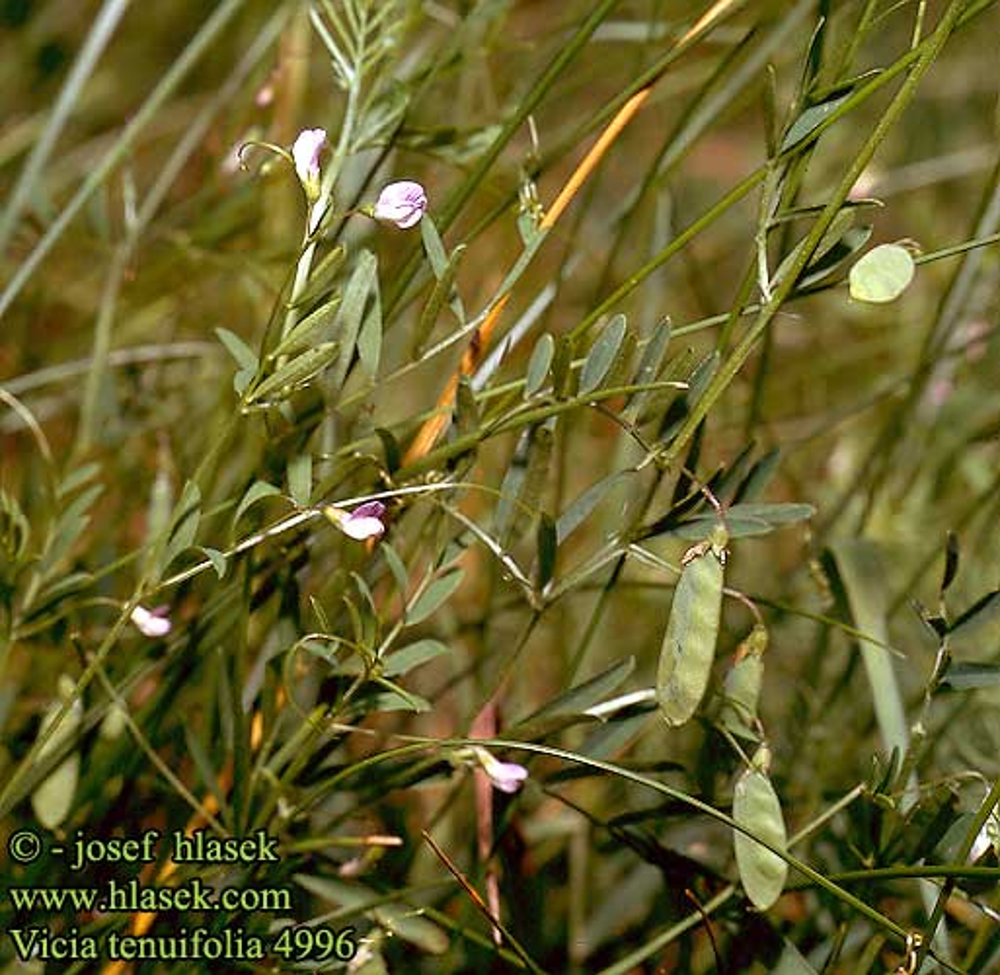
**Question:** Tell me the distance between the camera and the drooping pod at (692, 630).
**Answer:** Approx. 28.5 cm.

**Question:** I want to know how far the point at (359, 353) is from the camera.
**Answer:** Approx. 31.5 cm.

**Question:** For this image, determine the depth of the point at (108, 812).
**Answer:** Approx. 35.5 cm.

